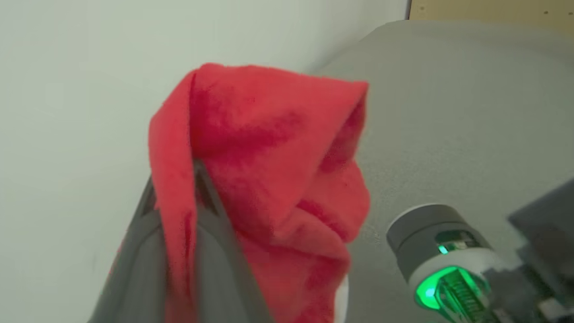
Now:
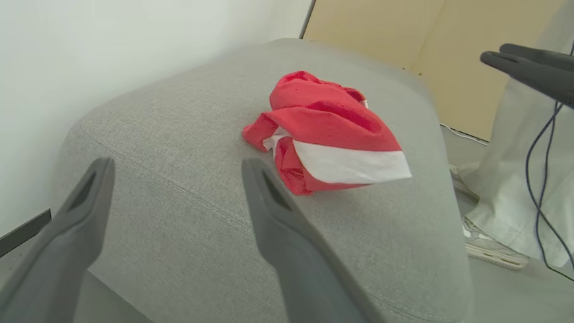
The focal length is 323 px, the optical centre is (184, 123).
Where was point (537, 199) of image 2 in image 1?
out of view
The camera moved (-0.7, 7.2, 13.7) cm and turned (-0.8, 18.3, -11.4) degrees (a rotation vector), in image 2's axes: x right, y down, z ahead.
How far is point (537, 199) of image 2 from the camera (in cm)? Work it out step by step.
Match in image 1: out of view, so can't triangulate
Estimated depth ≈ 72.7 cm
